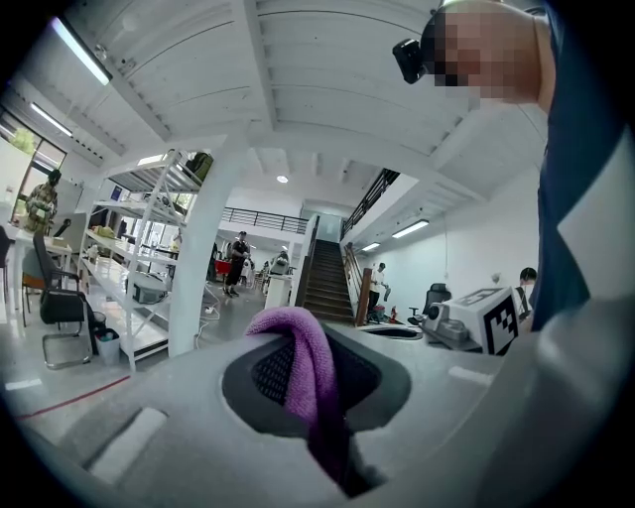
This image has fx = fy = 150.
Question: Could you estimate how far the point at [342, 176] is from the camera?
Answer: about 662.2 cm

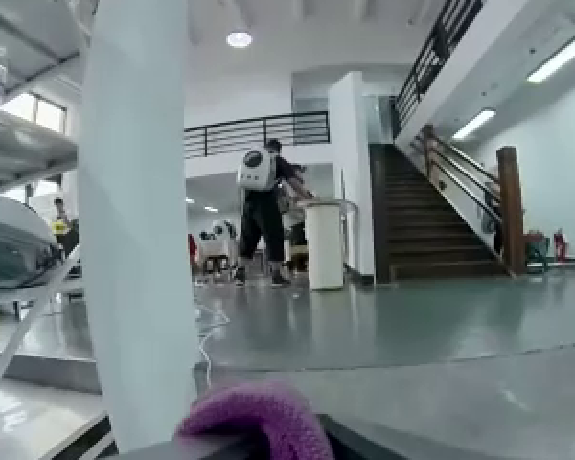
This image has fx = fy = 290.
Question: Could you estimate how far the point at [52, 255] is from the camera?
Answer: about 69.6 cm

